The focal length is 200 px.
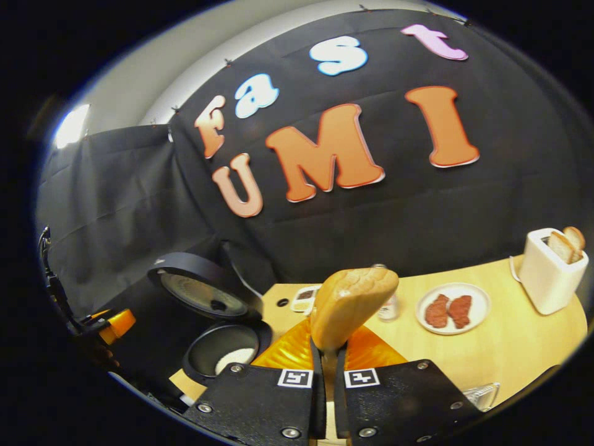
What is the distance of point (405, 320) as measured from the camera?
40.7 cm

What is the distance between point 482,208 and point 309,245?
678 mm

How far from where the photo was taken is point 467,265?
1.620ft

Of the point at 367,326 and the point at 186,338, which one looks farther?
the point at 186,338

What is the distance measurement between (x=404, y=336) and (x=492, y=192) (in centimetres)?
54.8

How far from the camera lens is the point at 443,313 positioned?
34.3 cm

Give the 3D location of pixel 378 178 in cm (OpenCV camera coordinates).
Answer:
(25.1, -16.2, 57.2)

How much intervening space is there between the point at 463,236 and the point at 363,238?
1.191 ft

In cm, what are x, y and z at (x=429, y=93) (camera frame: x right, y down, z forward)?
(37.2, -45.2, 36.9)

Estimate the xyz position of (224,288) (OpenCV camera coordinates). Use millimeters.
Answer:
(-127, 124, 306)

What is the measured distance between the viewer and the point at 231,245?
114.6 centimetres

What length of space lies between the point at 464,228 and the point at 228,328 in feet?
2.499

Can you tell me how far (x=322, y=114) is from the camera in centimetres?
57.0

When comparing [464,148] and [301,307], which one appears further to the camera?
[301,307]

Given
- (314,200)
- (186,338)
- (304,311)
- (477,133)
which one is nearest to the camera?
(477,133)

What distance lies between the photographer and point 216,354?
0.371 metres

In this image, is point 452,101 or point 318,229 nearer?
point 452,101

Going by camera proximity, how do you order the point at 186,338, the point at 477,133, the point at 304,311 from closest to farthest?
the point at 477,133 < the point at 304,311 < the point at 186,338

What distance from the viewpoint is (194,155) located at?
991 mm

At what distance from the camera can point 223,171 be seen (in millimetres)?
914

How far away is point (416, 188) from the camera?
521 mm

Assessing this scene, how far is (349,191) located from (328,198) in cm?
8.6

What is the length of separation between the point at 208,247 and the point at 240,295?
2.732 feet
